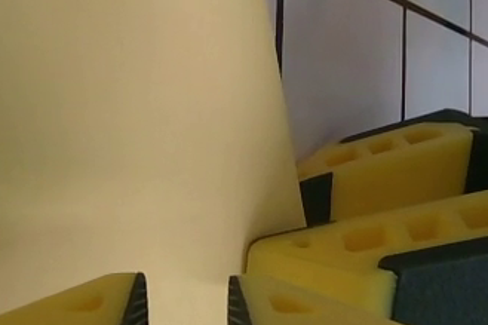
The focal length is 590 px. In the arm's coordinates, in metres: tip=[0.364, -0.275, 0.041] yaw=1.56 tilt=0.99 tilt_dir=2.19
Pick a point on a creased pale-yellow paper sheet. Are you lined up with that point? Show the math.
Creased pale-yellow paper sheet: at (66, 27)
Going straight down, the gripper lands at: (64, 269)
Error right in the image ~ -0.001 m
Error up in the image ~ 0.046 m
Image right, in the arm's axes = (cos(yaw), sin(yaw)) = (cos(1.56), sin(1.56)) = (0.011, 1.000)
Image up, in the arm's axes = (-sin(yaw), cos(yaw)) = (-1.000, 0.011)
Move = error right * image right + error up * image up = -0.001 * (0.011, 1.000) + 0.046 * (-1.000, 0.011) = (-0.046, 0.000) m
Target = tip + move = (0.364, -0.275) + (-0.046, 0.000) = (0.318, -0.275) m
Length of the move = sqrt((-0.046)**2 + 0.000**2) = 0.046 m
Lined up (within 0.02 m)? 0.046 >= 0.02, so no
